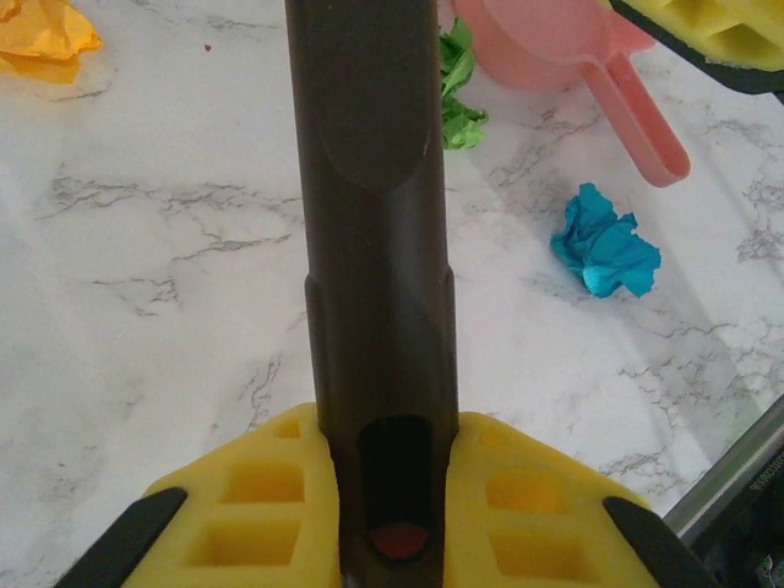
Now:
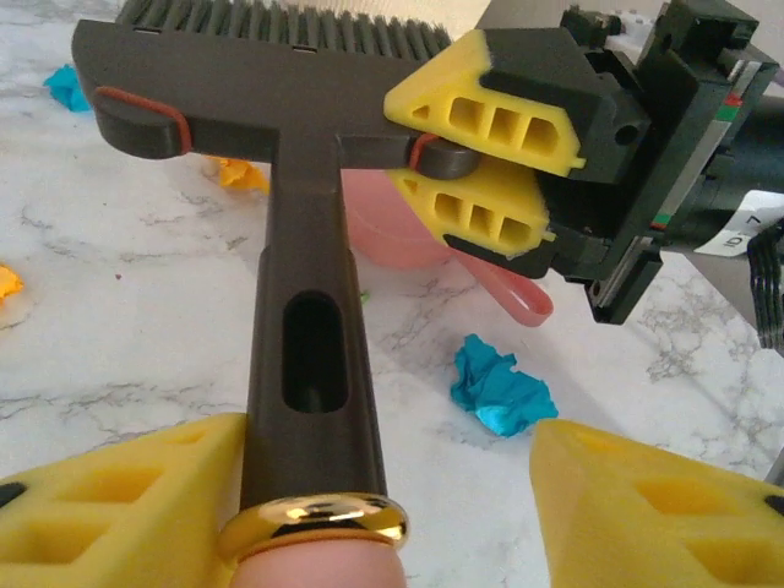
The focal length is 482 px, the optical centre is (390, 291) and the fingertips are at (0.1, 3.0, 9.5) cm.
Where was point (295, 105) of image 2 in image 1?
out of view
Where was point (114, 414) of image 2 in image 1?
[216, 218]
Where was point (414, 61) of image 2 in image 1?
out of view
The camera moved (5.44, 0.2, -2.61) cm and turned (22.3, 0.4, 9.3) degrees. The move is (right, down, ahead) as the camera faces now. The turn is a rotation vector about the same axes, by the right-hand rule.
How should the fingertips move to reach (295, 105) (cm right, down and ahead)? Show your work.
Match in image 1: out of view, so can't triangulate
Estimated depth: about 15.1 cm
Right of the camera = (x - centre x) * depth / focal length = (295 - 390) * 15.1 / 482 = -3.0 cm
Down from the camera = (y - centre y) * depth / focal length = (105 - 291) * 15.1 / 482 = -5.8 cm
Offset = (right, down, depth) - fingertips = (-3.0, -5.8, 15.1) - (0.1, 3.0, 9.5) = (-3.1, -8.8, 5.6) cm
Between the fingers? no
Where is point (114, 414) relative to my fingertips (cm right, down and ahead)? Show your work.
Match in image 1: (216, 218)
Lens distortion: small
Corrected for the turn = (216, 218) rotated by (-22.3, -0.4, -9.3) degrees = (213, 439)
Parallax in x = 213 - 114 = 99 px
Pixels from centre = 213 - 390 = -177 px
Depth = (focal length * move right - pixels from centre * move ahead) / parallax = (482 * 5.44 - (-177) * (-2.61)) / 99 = (2622.08 - 461.97) / 99 = 2160.11 / 99 = 21.8 cm
Right of the camera = (x - centre x) * depth / focal length = (114 - 390) * 21.8 / 482 = -12.5 cm
Down from the camera = (y - centre y) * depth / focal length = (414 - 291) * 21.8 / 482 = 5.6 cm
Offset = (right, down, depth) - fingertips = (-12.5, 5.6, 21.8) - (0.1, 3.0, 9.5) = (-12.6, 2.6, 12.3) cm
Between the fingers? no
